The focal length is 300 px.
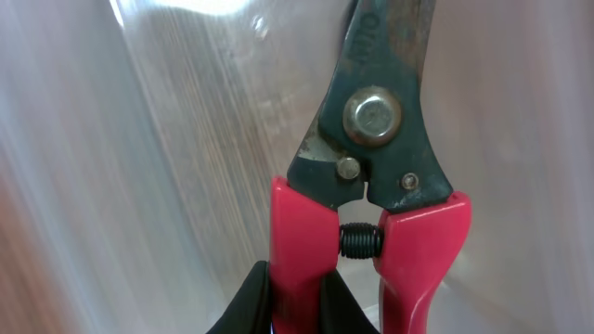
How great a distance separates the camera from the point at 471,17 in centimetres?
20.7

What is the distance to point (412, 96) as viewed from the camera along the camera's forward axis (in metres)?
0.072

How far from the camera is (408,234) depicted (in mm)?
76

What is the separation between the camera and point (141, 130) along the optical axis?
0.618ft

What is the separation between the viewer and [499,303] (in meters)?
0.234

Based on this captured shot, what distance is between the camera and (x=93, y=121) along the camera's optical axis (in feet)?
0.605

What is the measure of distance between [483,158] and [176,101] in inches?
8.56

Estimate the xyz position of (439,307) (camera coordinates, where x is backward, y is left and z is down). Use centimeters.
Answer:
(-22.8, -11.1, 10.8)

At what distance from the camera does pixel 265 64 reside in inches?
7.60

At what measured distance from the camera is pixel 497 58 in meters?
0.213

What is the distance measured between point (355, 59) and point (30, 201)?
0.217 m

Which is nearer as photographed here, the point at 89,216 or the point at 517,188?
the point at 89,216

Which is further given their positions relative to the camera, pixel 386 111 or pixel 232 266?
pixel 232 266

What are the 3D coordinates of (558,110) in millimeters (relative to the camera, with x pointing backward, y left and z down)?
(-223, -197, -41)

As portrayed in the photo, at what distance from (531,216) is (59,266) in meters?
0.336

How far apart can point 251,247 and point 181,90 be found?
112 millimetres

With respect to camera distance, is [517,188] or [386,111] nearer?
[386,111]

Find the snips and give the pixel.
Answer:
[371, 186]
